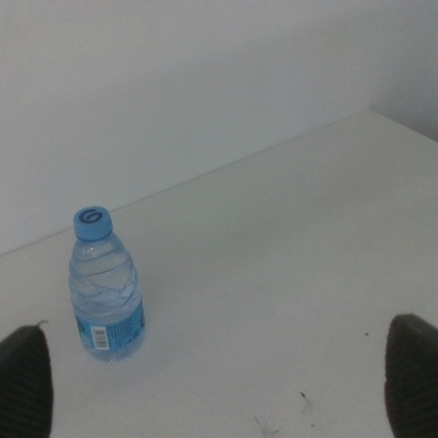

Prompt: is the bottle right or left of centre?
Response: Left

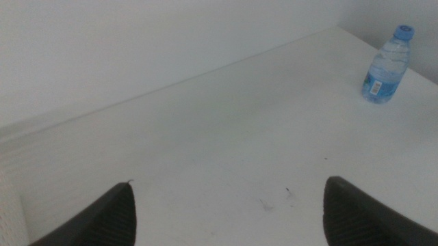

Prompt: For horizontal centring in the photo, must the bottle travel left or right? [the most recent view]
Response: Left

